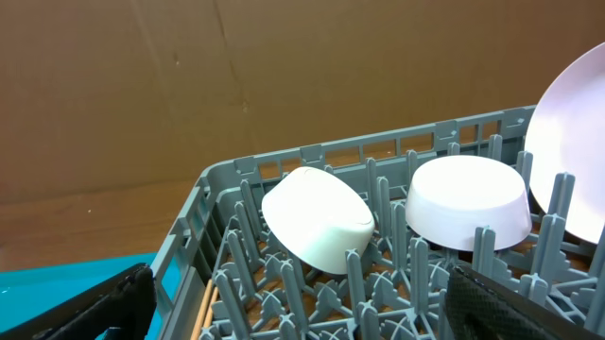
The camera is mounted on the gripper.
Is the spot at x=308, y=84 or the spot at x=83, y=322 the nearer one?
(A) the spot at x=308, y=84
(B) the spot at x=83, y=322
B
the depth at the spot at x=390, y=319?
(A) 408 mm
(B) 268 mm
B
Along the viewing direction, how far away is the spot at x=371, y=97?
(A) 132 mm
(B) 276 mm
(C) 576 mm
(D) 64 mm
C
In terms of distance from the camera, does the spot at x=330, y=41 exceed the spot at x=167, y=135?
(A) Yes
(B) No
B
